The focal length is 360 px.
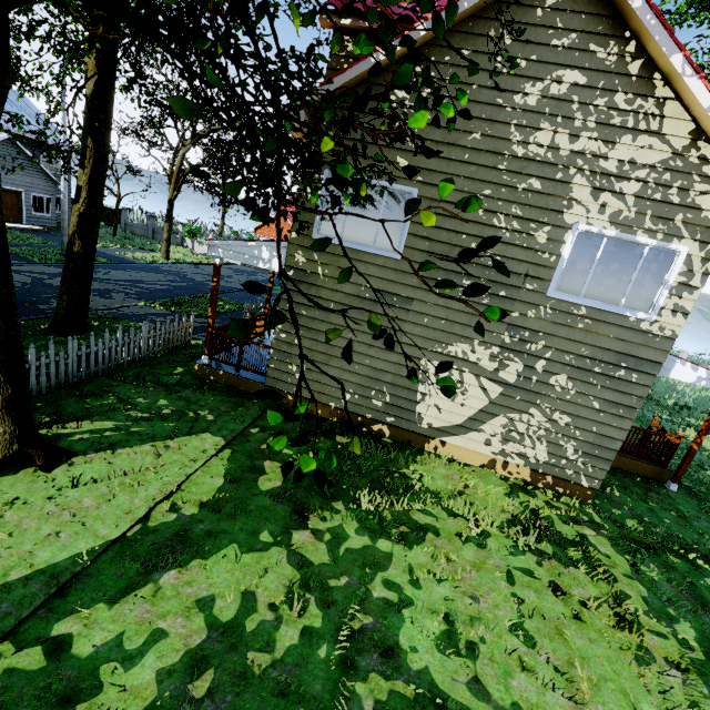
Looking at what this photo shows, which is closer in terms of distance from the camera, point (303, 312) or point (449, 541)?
point (449, 541)

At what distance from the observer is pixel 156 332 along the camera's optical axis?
9883 mm

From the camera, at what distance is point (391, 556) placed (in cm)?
527

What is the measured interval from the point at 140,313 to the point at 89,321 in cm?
223

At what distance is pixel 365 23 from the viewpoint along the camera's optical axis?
6.87 m

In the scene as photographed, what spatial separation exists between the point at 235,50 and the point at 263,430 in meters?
6.59

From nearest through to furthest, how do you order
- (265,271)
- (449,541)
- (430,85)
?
(430,85)
(449,541)
(265,271)

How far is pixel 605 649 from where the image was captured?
4641 millimetres

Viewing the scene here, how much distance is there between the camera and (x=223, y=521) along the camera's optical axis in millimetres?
5152

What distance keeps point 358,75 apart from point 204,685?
9.10 metres

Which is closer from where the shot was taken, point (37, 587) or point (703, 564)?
point (37, 587)

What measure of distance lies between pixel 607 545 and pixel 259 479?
6582 millimetres

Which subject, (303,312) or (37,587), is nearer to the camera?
(37,587)

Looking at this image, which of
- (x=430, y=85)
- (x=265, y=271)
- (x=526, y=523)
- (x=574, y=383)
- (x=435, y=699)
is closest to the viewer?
(x=430, y=85)

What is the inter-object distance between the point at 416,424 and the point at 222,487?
445cm

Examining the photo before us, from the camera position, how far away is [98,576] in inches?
159

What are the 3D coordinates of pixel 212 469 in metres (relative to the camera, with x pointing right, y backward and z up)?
(-2.46, -6.13, -1.98)

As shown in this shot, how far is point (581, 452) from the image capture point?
303 inches

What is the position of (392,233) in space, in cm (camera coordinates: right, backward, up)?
(78, -747, 256)

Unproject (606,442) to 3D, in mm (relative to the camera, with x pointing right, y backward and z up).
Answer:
(5328, -7527, -1847)

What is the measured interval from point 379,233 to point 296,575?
630 cm

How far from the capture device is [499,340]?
7484 mm

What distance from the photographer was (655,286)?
671 centimetres
